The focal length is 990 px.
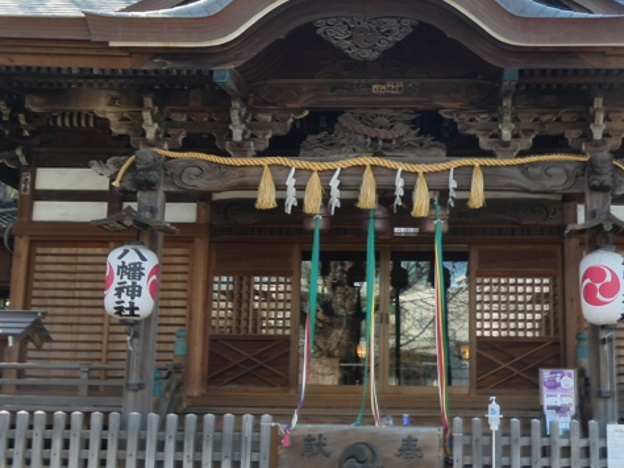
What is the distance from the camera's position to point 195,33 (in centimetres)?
894

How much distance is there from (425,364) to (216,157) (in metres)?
3.58

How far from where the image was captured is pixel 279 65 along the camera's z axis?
9953 mm

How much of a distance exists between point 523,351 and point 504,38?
403 cm

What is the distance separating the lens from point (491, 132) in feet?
31.9

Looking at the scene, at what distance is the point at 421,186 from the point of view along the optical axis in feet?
30.7

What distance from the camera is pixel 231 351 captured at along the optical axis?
11.6 m

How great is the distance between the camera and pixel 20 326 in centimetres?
852

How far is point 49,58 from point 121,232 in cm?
219

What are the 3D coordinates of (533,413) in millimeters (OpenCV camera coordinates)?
(2449, 1966, 10923)

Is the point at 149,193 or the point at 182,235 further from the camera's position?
the point at 182,235

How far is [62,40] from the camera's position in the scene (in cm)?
923

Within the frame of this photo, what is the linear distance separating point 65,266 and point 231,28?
4230mm

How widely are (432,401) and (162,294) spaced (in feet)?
10.9

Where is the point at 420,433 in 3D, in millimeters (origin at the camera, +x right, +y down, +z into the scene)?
(918, 1661, 8398)

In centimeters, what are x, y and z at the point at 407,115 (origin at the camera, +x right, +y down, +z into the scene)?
(98, -121, 999)

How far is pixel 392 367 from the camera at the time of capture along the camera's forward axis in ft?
37.4

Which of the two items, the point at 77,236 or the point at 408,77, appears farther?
the point at 77,236

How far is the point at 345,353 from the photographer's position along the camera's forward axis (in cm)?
1153

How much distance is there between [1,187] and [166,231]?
14949 mm
